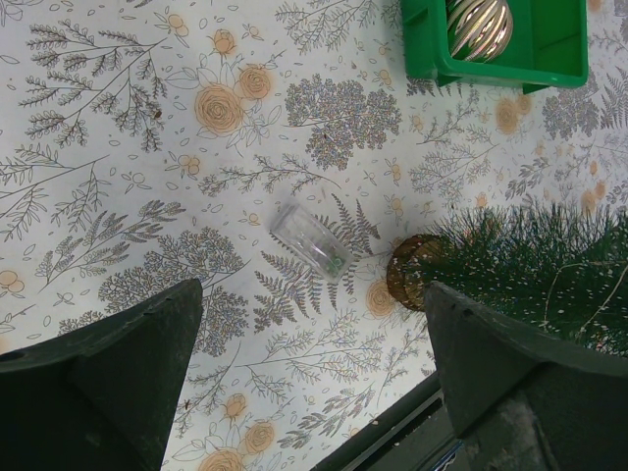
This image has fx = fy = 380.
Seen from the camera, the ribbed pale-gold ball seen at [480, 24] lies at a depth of 35 centimeters.
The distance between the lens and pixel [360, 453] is 39 centimeters.
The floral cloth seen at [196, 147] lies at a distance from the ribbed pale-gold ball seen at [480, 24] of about 28 centimeters.
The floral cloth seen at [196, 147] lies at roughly 30 centimeters from the camera.
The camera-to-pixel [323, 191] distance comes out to 36 centimeters.
